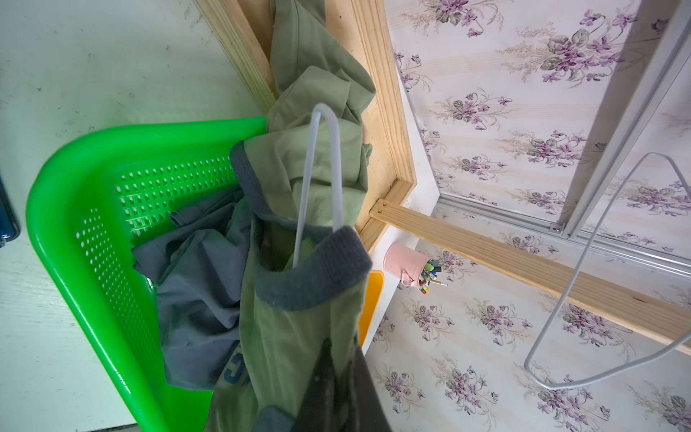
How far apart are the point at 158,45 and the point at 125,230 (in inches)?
6.99

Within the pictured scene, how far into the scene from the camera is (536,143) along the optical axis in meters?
0.560

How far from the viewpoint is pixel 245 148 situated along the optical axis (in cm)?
20.7

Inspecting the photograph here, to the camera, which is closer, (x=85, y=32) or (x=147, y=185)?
(x=85, y=32)

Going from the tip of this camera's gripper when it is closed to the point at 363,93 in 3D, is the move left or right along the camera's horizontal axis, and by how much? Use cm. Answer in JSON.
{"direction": "right", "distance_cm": 2.7}

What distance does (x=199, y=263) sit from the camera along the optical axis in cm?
24.8

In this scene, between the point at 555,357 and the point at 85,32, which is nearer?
the point at 85,32

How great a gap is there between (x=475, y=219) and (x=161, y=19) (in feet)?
3.219

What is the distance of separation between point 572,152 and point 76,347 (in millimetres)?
877

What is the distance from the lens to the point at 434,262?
26.41 inches

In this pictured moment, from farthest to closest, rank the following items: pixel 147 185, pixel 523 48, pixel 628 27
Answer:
pixel 523 48 > pixel 628 27 > pixel 147 185

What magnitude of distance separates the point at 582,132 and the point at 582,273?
0.295 metres

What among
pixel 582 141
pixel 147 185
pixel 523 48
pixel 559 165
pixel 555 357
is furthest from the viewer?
pixel 555 357

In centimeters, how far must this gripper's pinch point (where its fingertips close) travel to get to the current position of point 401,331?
89.3

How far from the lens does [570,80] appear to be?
1.364 ft

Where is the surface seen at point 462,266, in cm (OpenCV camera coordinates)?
(43.8, 18.1, 87.5)

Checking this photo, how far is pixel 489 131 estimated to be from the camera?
598 millimetres

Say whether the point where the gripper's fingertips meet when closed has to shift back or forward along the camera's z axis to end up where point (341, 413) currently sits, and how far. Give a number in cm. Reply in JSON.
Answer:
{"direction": "back", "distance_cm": 2.5}

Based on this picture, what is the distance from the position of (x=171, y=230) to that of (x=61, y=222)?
0.124 meters

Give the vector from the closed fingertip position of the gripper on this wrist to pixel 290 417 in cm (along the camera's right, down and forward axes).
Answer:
(-2.1, 2.7, 0.2)

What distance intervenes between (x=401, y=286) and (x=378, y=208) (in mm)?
481

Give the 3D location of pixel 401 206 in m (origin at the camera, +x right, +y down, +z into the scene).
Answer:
(0.138, -0.016, 0.561)

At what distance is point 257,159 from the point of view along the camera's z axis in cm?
20.7

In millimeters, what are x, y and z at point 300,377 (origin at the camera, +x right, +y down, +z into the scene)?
(-16, 58, 92)

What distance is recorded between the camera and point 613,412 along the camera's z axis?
58.9 cm

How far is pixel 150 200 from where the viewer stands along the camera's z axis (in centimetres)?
26.3
